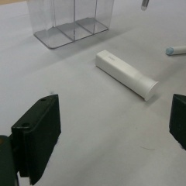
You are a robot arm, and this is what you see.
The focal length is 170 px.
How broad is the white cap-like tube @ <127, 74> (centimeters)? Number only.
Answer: 2.4
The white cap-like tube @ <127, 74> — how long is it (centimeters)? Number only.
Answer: 9.1
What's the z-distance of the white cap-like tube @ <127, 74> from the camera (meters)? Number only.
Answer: 0.206
